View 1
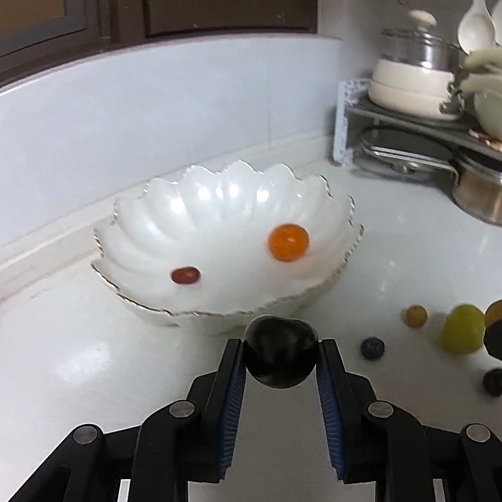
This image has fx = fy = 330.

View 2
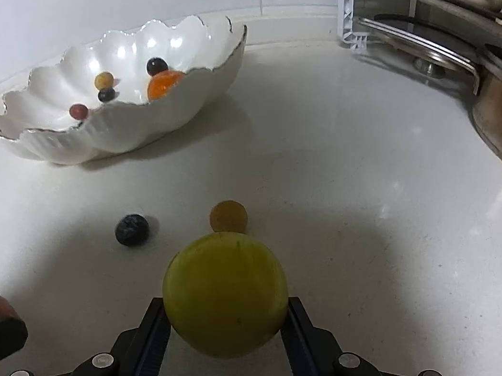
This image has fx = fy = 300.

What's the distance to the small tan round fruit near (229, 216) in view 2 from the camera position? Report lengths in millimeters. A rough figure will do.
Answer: 168
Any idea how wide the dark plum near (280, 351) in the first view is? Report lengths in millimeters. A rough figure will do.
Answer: 27
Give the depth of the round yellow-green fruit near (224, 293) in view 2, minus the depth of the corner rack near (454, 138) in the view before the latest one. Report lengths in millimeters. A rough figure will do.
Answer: -321
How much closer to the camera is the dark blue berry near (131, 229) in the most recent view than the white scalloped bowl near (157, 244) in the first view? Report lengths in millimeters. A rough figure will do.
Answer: 211
